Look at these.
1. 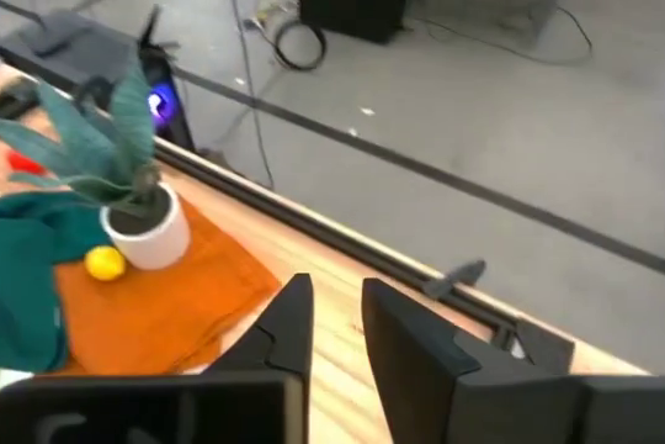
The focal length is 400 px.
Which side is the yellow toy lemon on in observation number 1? left
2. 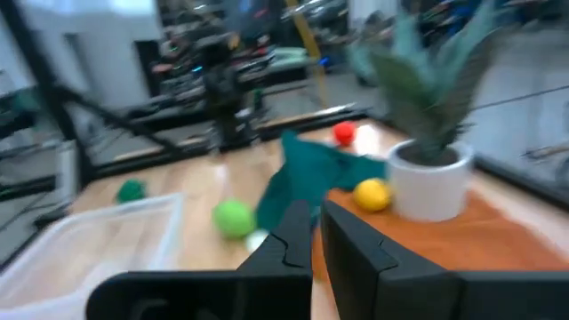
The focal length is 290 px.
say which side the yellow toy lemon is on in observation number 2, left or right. right
